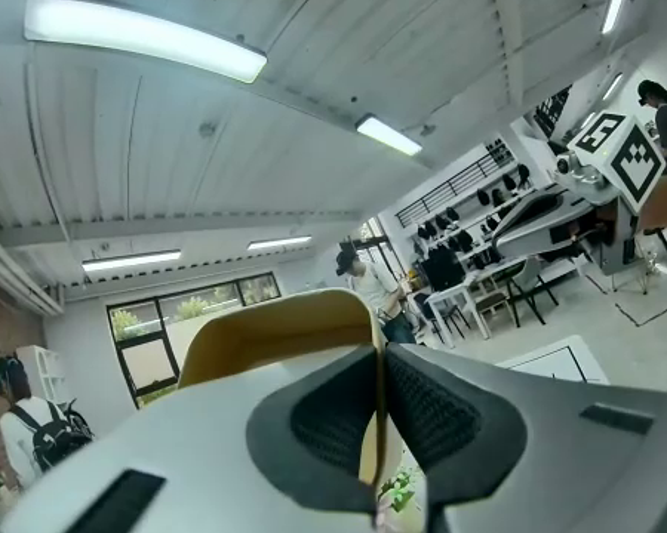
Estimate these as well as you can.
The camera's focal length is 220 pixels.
**From where the camera sits, does the spot at column 362, row 178 lie nearer than the spot at column 421, row 82?
(1) No
(2) Yes**
1

**At what distance from the camera does the spot at column 457, row 240 appear?
(1) 1.5 m
(2) 2.2 m
(3) 3.1 m
(4) 4.4 m**
3

**How far apart, point to point, are the spot at column 362, row 178 and the spot at column 249, row 264?
(1) 5.6 m
(2) 9.9 m
(3) 3.2 m**
3

**For this image, determine the depth of the spot at column 181, row 335.
(1) 2.4 m
(2) 3.9 m**
2

**In the actual world, the spot at column 457, row 240 is how far from the spot at column 565, row 308?
(1) 1.0 m
(2) 1.8 m
(3) 3.2 m
(4) 0.6 m**
2

**Can you tell how much farther the camera is from the spot at column 249, row 264 than from the spot at column 535, row 311?
(1) 3.3 m
(2) 5.8 m**
1

**So how far away from us is the spot at column 565, row 308 in this picture?
(1) 1.1 m
(2) 1.7 m**
2

